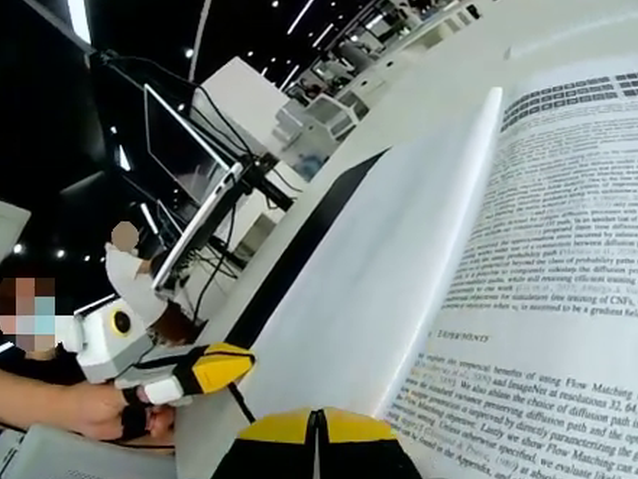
Distance of pixel (171, 465) from the lens? (in mm)

~226 millimeters

Pixel (304, 141) is it farther from camera than pixel (475, 185)? Return a boolean.

True

Farther one, pixel (524, 67) or pixel (332, 123)?

Pixel (332, 123)

Which one's nearer, pixel (491, 350) or pixel (165, 272)?

Pixel (491, 350)

Q: distance between pixel (524, 67) and pixel (475, 185)? (in mm)

~212 millimeters

